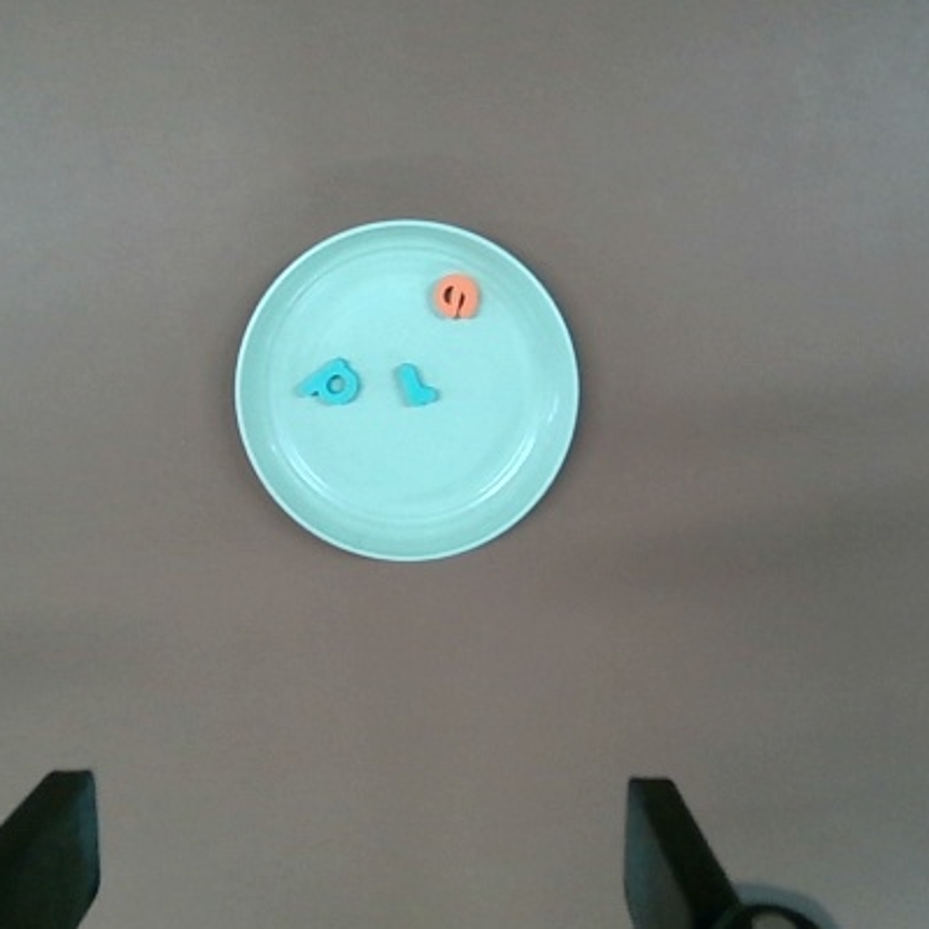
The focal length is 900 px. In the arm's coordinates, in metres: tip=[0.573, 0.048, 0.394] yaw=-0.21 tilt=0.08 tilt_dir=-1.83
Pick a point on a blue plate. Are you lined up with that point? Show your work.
Blue plate: at (415, 448)
Where the gripper would land: (407, 439)
Gap right in the picture ≈ 0.005 m
Gap up in the picture ≈ -0.005 m
Picture right, in the arm's axes = (cos(yaw), sin(yaw)) = (cos(-0.21), sin(-0.21)) = (0.978, -0.208)
Picture up, in the arm's axes = (-sin(yaw), cos(yaw)) = (0.208, 0.978)
Move = gap right × picture right + gap up × picture up = 0.005 × (0.978, -0.208) + (-0.005) × (0.208, 0.978) = (0.004, -0.006) m
New position = tip + move = (0.573, 0.048) + (0.004, -0.006) = (0.577, 0.042) m
Distance to move = √(0.004² + (-0.006)²) = 0.007 m
Lined up (within 0.02 m)? 0.007 < 0.02, so yes
